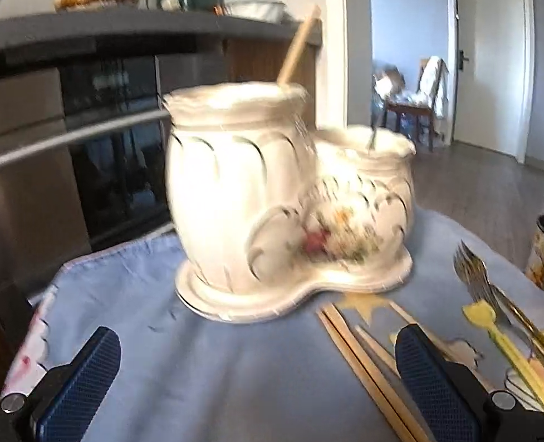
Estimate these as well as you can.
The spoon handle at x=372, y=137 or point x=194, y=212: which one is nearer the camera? point x=194, y=212
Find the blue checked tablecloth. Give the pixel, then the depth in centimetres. I don't see the blue checked tablecloth anywhere in the frame.
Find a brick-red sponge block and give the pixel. This photo doesn't show any brick-red sponge block.
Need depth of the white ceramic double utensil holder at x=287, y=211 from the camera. 18.7 cm
